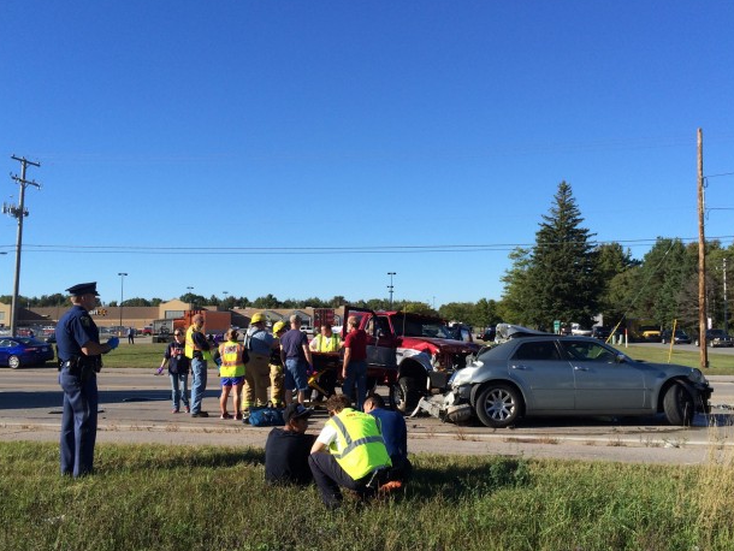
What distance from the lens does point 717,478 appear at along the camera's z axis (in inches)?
202

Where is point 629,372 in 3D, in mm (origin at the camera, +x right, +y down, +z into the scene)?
(4298, 1588, 10577)

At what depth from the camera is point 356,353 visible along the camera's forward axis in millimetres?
10787

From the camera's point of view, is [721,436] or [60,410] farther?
[60,410]

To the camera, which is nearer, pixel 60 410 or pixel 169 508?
pixel 169 508

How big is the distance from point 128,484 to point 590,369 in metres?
7.43

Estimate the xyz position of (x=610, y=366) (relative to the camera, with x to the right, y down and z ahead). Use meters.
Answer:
(3.99, 1.49, 10.59)

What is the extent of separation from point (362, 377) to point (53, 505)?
20.5ft

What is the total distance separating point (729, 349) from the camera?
6062 centimetres

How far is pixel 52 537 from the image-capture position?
14.8 feet

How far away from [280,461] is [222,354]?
19.5ft

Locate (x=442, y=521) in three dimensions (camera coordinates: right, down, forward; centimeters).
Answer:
(57, 186, 485)

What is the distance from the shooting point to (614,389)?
413 inches

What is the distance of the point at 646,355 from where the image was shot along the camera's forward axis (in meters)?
41.2

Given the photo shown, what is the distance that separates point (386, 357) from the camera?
12.8 m

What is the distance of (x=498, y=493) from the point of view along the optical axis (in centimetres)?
561

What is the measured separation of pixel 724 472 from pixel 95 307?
6147 millimetres

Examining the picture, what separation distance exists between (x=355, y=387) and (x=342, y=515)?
6.70 meters

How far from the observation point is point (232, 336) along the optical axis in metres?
11.9

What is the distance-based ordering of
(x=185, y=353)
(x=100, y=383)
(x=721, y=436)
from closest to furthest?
(x=721, y=436), (x=185, y=353), (x=100, y=383)

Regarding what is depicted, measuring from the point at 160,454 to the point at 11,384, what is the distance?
1429 cm

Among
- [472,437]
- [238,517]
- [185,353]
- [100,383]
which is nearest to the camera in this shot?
[238,517]

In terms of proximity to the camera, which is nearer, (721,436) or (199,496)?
(199,496)
